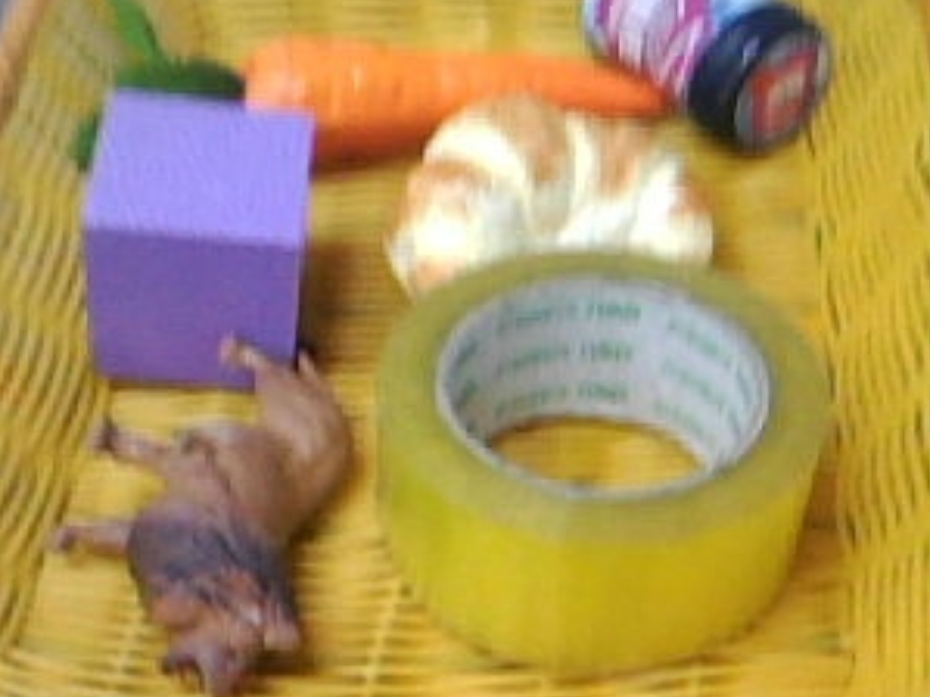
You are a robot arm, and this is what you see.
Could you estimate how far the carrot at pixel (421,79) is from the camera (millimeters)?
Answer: Measured from the camera, the carrot at pixel (421,79) is 507 millimeters away.
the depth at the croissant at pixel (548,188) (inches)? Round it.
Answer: The range from the camera to the croissant at pixel (548,188) is 18 inches.
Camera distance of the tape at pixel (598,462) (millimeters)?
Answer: The range from the camera to the tape at pixel (598,462) is 429 millimeters.
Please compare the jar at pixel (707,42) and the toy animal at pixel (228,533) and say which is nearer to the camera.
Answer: The jar at pixel (707,42) and the toy animal at pixel (228,533) differ in depth, and the closer of them is the toy animal.
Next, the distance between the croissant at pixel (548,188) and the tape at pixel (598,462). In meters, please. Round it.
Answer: The actual distance between the croissant at pixel (548,188) and the tape at pixel (598,462) is close to 0.09 meters.
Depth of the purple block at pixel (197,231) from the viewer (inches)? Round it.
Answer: The z-distance from the camera to the purple block at pixel (197,231) is 16 inches.
